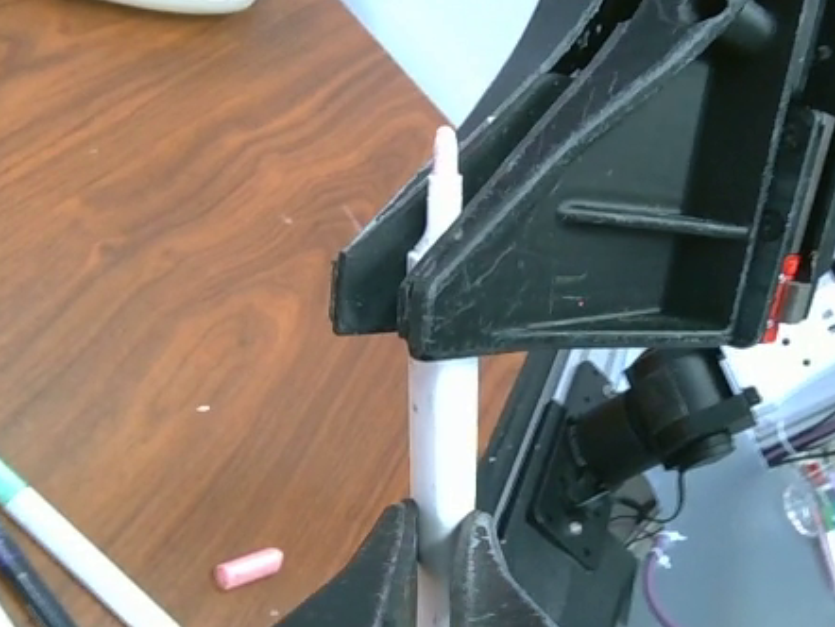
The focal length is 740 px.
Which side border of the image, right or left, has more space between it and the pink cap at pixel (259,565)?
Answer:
Right.
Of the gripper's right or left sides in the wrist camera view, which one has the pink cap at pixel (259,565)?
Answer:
Left.
